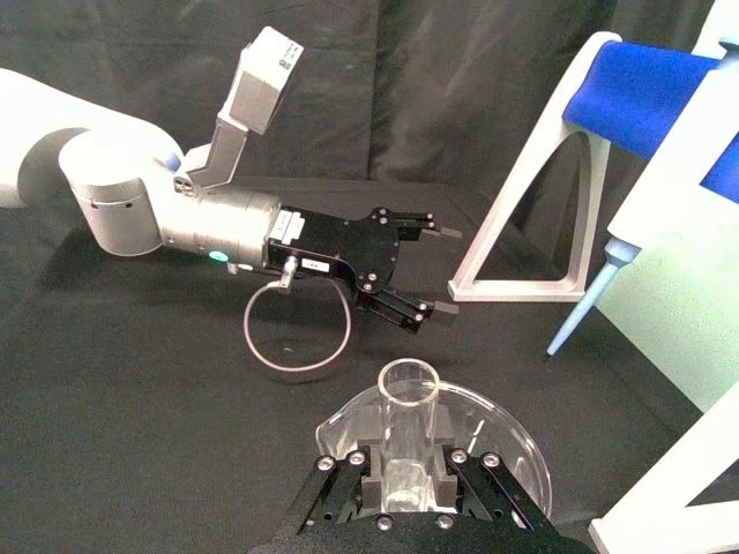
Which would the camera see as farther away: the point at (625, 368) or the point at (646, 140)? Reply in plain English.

The point at (625, 368) is farther.

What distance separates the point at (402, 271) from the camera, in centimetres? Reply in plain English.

Close to 54.7 centimetres.

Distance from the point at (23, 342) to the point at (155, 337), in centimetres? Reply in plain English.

That's roughly 10.3 centimetres.

